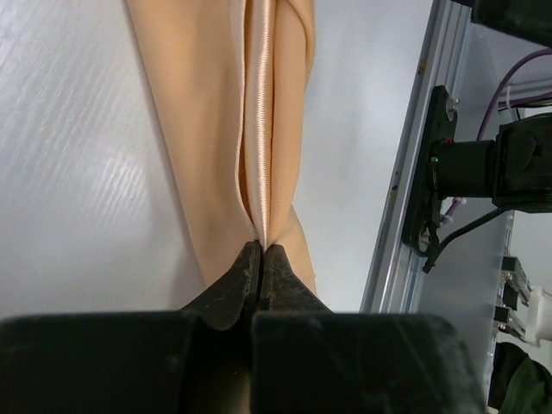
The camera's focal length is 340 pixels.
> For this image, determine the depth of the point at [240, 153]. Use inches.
6.0 inches
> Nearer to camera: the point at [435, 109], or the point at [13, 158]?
the point at [13, 158]
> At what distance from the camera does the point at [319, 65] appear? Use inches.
9.5 inches
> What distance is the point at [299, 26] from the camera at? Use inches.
6.6 inches
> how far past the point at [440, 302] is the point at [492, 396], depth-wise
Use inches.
16.4 inches
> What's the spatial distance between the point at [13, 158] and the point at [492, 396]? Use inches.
43.7 inches
